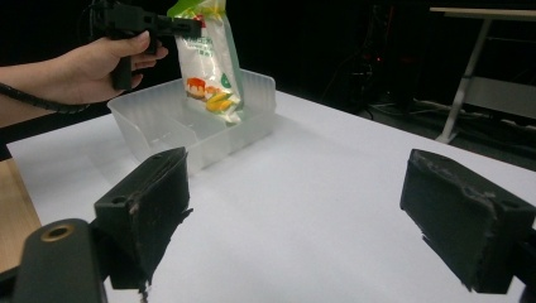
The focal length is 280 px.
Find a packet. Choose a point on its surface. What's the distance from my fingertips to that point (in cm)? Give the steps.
Where the fingertips would meet: at (289, 167), depth ≈ 11.2 cm
Packet: at (207, 53), depth ≈ 41.0 cm
Forward = object depth − fingertip depth = 41.0 − 11.2 = 29.8 cm
Right of the fingertips ≈ -9.8 cm
Down from the fingertips ≈ -15.3 cm
Total distance = √(forward² + right² + down²) = √(29.8² + (-9.8)² + (-15.3)²) = 34.9 cm
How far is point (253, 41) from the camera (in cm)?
141.5
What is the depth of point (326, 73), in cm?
167.6
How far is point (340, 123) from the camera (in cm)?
51.6
